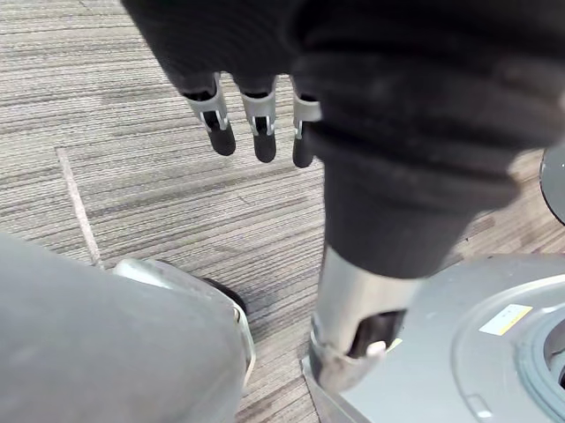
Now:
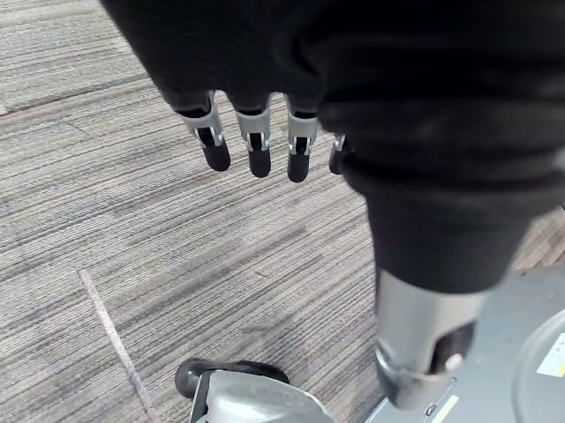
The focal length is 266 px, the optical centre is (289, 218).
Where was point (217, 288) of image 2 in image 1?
[197, 202]
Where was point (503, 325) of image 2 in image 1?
[458, 293]
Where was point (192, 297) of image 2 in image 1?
[170, 204]
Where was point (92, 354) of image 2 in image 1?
[58, 233]
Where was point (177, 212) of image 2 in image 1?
[168, 116]
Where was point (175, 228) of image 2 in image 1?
[163, 131]
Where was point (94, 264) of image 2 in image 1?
[74, 146]
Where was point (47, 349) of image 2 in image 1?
[11, 217]
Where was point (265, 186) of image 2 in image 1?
hidden
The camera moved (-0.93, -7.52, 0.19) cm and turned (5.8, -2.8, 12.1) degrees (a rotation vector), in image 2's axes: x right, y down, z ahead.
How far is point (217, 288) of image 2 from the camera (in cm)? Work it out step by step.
In image 1: (197, 202)
Lens distortion: small
With the camera's turn undone = (197, 202) rotated by (-5.8, 2.8, -12.1) degrees = (213, 247)
Shift in y = 247 − 288 = -41 px
Pixels from centre = 247 − 218 = 29 px
Depth = (focal length × move down − pixels from centre × move ahead) ÷ shift = (266 × (-7.52) − 29 × 0.19) ÷ (-41) = (-2000.32 − 5.51) ÷ (-41) = -2005.83 ÷ (-41) = 48.9 cm
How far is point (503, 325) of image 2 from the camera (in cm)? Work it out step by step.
In image 1: (458, 293)
Lens distortion: small
With the camera's turn undone = (458, 293) rotated by (-5.8, 2.8, -12.1) degrees = (498, 284)
Shift in y = 284 − 325 = -41 px
Pixels from centre = 284 − 218 = 66 px
Depth = (focal length × move down − pixels from centre × move ahead) ÷ shift = (266 × (-7.52) − 66 × 0.19) ÷ (-41) = (-2000.32 − 12.54) ÷ (-41) = -2012.86 ÷ (-41) = 49.1 cm
